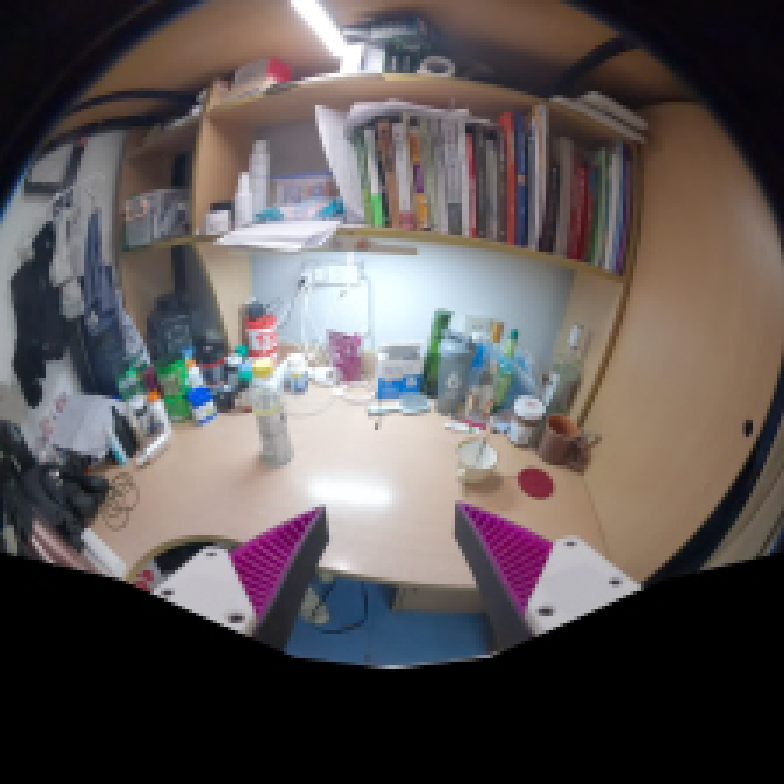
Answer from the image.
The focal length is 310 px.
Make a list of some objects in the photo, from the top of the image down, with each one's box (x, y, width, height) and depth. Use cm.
1. book: [497, 112, 21, 133], 44.8 cm
2. book: [392, 119, 21, 112], 45.1 cm
3. book: [374, 119, 25, 109], 48.0 cm
4. book: [410, 119, 20, 112], 53.9 cm
5. book: [441, 119, 21, 115], 51.3 cm
6. book: [553, 136, 21, 120], 41.6 cm
7. book: [539, 161, 21, 91], 51.2 cm
8. green glass bottle: [424, 308, 28, 91], 80.0 cm
9. gray tumbler: [438, 329, 38, 87], 73.9 cm
10. blue and white box: [378, 343, 46, 56], 84.2 cm
11. clear plastic bottle: [248, 360, 46, 106], 55.1 cm
12. brown mug: [539, 413, 59, 59], 65.5 cm
13. red round coaster: [518, 469, 35, 31], 63.6 cm

